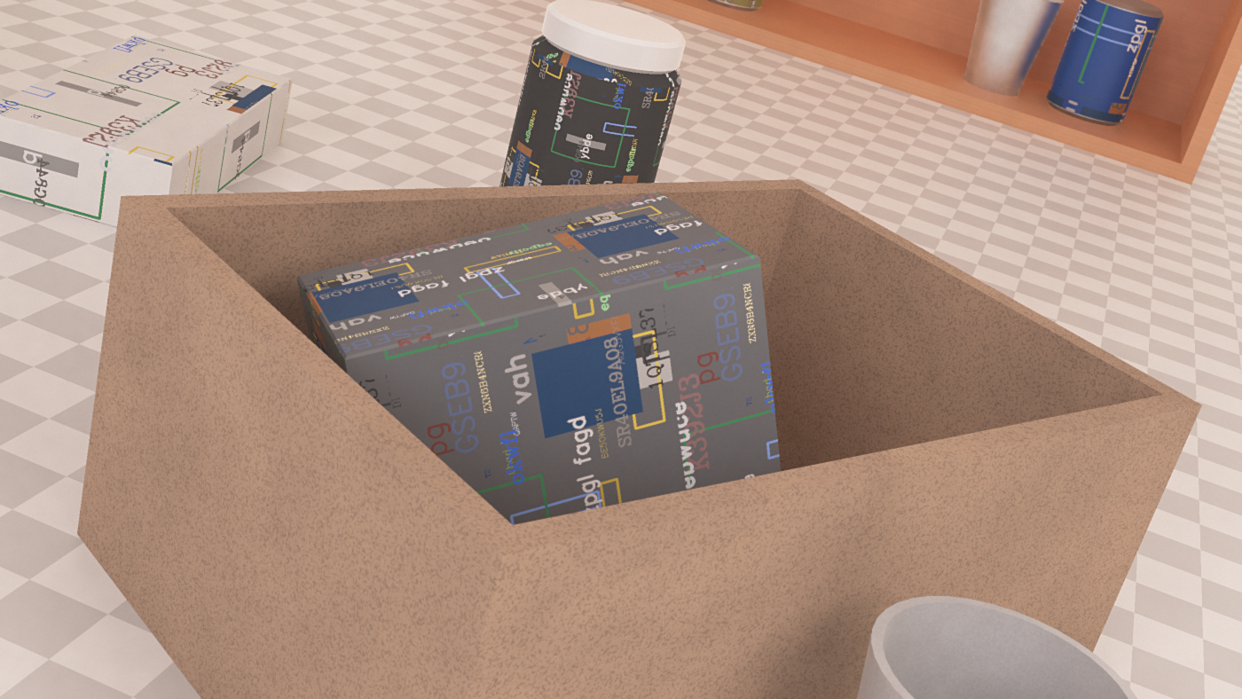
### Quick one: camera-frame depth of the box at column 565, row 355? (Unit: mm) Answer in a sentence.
That's 451 mm.

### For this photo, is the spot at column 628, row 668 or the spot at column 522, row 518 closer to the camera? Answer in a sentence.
That's the spot at column 628, row 668.

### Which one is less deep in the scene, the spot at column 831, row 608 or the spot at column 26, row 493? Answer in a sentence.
That would be the spot at column 831, row 608.

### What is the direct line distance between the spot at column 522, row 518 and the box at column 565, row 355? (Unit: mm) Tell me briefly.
Looks like 51 mm.

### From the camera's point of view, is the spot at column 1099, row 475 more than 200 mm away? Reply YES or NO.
YES

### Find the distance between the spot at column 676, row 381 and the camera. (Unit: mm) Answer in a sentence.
It's about 466 mm away.

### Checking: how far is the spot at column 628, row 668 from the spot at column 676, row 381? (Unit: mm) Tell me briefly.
About 98 mm.

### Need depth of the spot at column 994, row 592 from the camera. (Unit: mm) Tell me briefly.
Close to 512 mm.

